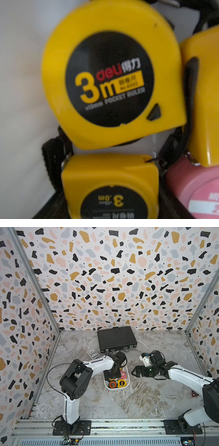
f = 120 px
What is the distance between the camera and the yellow tape measure at (109, 170), in cm? Just the number. 6.7
I'd like to know which is nearer the camera: the surface at (206, 59) or the surface at (113, 161). surface at (206, 59)
depth of the surface at (157, 156)
Use cm. Just the number. 8.6
Verify: the surface at (30, 211) has smaller depth from the camera than the surface at (147, 194). Write 1 for yes and 0 for no. 0
